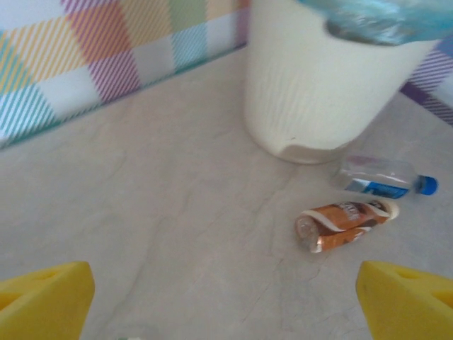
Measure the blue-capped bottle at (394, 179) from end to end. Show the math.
Real size ≈ 16.0 cm
Opposite edges: (338, 171), (437, 185)
Apparent size = √((437 - 338)² + (185 - 171)²) = 100 px
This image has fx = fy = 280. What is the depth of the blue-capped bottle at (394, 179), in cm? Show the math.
Depth = focal length × real size / apparent size = 280 × 16.0 / 100 = 44.8 cm
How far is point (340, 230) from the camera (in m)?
0.370
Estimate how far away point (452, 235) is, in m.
0.436
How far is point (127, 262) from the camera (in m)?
0.386
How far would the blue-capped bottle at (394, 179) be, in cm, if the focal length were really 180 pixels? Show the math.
Depth = focal length × real size / apparent size = 180 × 16.0 / 100 = 28.8 cm
